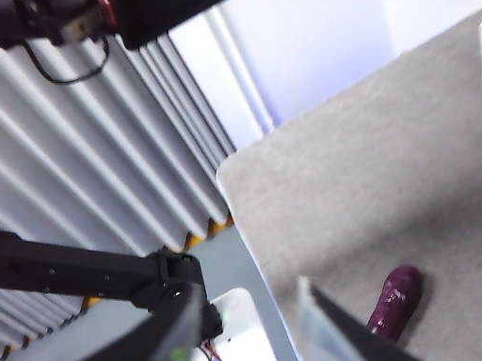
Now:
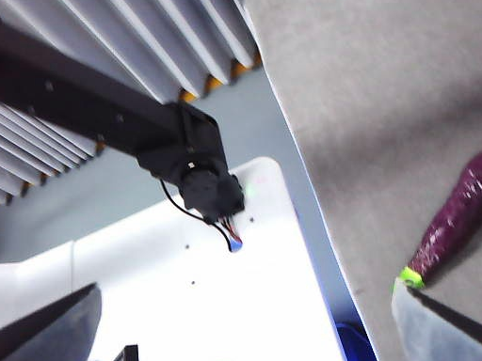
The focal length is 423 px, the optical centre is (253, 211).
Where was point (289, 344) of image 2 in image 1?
out of view
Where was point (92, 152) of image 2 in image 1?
[76, 311]
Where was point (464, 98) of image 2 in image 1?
[381, 233]
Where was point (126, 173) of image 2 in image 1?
[109, 329]
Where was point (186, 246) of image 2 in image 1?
out of view
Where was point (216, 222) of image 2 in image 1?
[199, 344]
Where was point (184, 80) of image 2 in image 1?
[167, 238]
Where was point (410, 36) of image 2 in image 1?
[339, 193]
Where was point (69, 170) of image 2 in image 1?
[51, 331]
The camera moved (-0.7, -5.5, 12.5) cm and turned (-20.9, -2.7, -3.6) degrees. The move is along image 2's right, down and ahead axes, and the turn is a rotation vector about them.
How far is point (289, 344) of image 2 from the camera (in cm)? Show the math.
In image 1: out of view, so can't triangulate
Depth by eye ≈ 43.2 cm
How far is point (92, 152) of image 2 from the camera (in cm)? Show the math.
In image 1: (76, 311)
Lens distortion: small
Corrected for the turn = (76, 311) rotated by (20.9, 2.7, 3.6) degrees = (100, 144)
Disparity in x = 100 - 92 = 8 px, too small to triangulate
Depth by eye ≈ 185.2 cm
